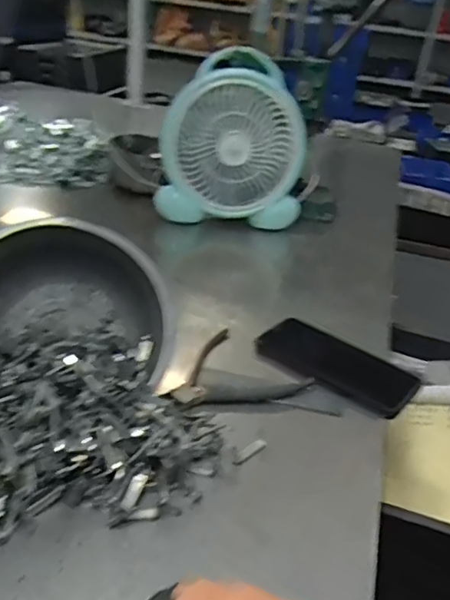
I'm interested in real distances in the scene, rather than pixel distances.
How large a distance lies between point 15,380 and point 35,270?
0.106 m

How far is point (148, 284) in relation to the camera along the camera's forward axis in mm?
495

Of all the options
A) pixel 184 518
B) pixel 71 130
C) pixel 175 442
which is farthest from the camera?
pixel 71 130

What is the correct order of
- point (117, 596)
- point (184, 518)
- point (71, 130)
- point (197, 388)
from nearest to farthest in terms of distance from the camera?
point (117, 596) → point (184, 518) → point (197, 388) → point (71, 130)

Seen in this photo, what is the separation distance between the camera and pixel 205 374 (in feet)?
1.780

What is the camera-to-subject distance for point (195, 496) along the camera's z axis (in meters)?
0.412

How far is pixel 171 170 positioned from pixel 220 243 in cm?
13.9

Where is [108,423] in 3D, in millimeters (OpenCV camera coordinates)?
(-89, 95, 423)

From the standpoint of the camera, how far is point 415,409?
0.689 m

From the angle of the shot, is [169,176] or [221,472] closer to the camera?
[221,472]

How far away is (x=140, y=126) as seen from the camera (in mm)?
1541

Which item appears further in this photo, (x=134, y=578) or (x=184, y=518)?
(x=184, y=518)

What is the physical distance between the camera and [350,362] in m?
0.566

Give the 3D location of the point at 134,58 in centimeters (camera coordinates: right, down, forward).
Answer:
(-24.8, -66.5, 154.6)

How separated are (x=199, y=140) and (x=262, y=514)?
0.570 m

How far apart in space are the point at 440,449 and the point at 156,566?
1.361 ft

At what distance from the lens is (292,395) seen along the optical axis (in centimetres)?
53.0

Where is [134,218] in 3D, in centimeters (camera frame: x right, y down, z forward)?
(-15.6, -14.1, 96.4)

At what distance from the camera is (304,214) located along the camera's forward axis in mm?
952

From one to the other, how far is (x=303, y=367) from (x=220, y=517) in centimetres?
20.1

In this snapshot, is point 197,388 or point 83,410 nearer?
point 83,410

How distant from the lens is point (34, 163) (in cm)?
100.9

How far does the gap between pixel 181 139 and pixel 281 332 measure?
0.368 meters
